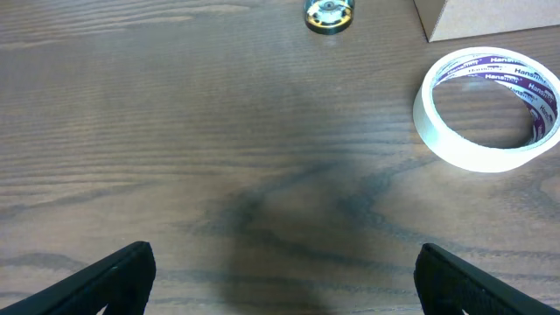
(1) What move in the plane normal to the approach direction makes the tool tip face the white tape roll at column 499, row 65 head-on?
A. right 0.160 m / down 0.042 m
B. left 0.160 m / up 0.042 m
C. left 0.160 m / down 0.042 m
D. right 0.160 m / up 0.042 m
Solution: D
(2) how far forward must the claw go to be level with the white tape roll
A. 0.146 m
B. 0.098 m
C. 0.217 m
D. 0.066 m
Solution: A
